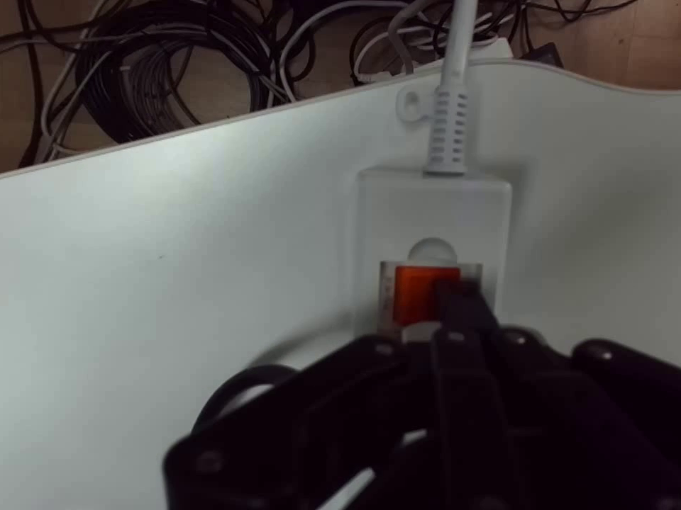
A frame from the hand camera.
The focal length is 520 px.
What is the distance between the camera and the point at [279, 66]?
87.8cm
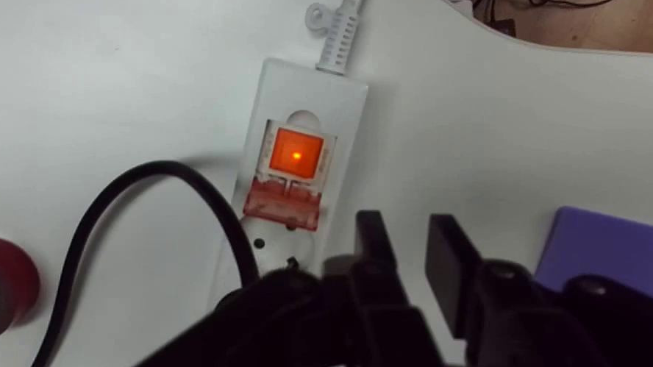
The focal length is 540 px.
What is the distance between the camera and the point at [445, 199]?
29.4cm
